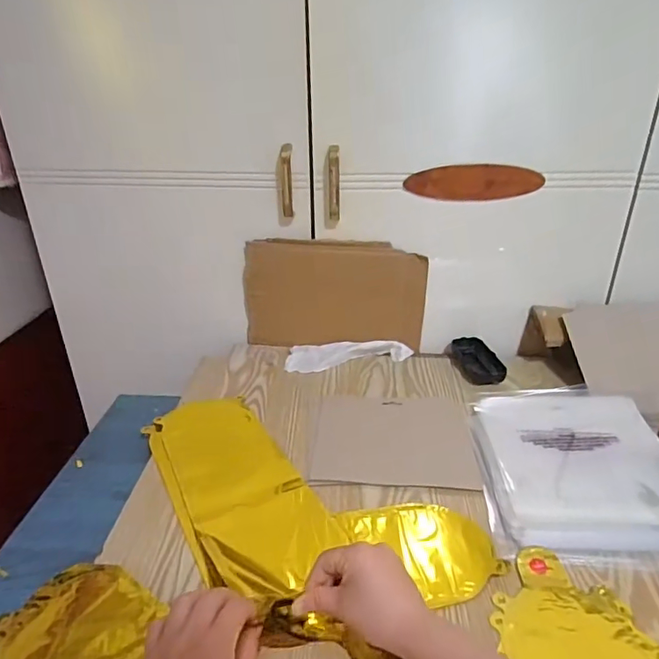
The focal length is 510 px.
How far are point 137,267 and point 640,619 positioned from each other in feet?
2.926

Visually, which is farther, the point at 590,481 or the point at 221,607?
the point at 590,481

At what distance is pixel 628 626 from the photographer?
0.423 m

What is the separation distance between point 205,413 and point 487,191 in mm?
500

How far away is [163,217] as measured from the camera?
92.9 cm

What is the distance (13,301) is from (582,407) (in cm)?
98.5

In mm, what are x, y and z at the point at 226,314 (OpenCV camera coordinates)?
(-205, -31, 1003)

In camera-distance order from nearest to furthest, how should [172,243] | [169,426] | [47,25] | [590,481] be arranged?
[590,481], [169,426], [47,25], [172,243]

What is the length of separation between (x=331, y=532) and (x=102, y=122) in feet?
2.462

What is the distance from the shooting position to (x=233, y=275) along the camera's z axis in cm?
98.3

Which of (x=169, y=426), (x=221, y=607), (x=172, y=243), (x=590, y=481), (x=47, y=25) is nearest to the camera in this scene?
(x=221, y=607)

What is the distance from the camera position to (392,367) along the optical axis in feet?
2.606

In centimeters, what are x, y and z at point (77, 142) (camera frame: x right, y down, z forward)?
(-42.0, -31.1, 84.3)

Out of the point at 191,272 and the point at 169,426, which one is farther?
the point at 191,272

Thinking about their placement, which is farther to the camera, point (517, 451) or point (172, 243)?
point (172, 243)

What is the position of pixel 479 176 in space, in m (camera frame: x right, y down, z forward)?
(0.212, -0.217, 0.715)

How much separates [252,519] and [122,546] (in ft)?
0.423

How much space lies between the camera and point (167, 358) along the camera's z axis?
39.45 inches

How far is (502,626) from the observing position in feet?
1.394

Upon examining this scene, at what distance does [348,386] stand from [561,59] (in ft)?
1.744

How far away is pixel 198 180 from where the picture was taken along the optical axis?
917 millimetres

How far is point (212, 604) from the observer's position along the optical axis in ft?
1.236

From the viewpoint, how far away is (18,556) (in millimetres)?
512
